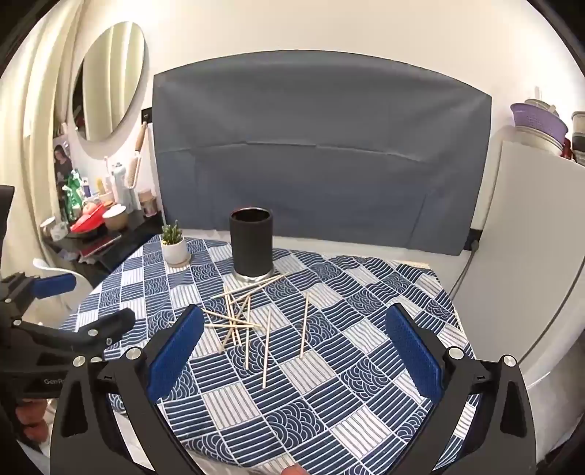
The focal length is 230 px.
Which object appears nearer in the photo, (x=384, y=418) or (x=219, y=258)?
(x=384, y=418)

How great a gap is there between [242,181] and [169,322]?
470mm

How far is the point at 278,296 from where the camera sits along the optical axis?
0.522 metres

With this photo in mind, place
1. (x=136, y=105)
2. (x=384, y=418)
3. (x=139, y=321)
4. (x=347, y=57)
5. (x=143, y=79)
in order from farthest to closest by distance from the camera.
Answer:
1. (x=136, y=105)
2. (x=143, y=79)
3. (x=347, y=57)
4. (x=139, y=321)
5. (x=384, y=418)

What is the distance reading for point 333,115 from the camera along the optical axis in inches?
21.74

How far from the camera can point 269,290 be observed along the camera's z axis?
0.534 metres

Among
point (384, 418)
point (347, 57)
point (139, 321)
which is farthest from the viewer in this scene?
point (347, 57)

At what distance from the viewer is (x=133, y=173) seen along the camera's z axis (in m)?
0.612

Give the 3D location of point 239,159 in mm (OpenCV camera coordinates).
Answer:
(-161, -260, 654)

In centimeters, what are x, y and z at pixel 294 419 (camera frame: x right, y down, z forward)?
(0.5, 26.8, 26.5)

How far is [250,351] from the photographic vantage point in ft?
1.249

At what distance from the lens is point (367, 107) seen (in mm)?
524

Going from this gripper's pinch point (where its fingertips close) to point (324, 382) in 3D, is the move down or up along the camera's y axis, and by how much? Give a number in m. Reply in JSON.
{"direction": "down", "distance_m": 0.198}

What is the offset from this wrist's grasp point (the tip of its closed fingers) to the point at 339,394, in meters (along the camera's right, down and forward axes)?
(0.078, 0.213, 0.177)

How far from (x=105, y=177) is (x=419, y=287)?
1.254 meters

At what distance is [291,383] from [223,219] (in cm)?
59.2

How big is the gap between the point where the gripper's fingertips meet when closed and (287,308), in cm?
37.3

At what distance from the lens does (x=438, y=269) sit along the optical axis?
0.727 metres

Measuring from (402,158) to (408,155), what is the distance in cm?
2.3

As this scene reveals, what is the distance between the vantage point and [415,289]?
528mm

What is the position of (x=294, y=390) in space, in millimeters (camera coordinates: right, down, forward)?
(6, 241, 313)

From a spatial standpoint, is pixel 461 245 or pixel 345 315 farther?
pixel 461 245

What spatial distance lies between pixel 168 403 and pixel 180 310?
231 millimetres

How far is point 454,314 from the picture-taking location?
441 millimetres

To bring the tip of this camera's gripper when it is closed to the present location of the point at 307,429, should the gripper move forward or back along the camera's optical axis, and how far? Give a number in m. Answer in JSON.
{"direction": "forward", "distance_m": 0.121}

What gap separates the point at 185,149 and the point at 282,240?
18.28 inches
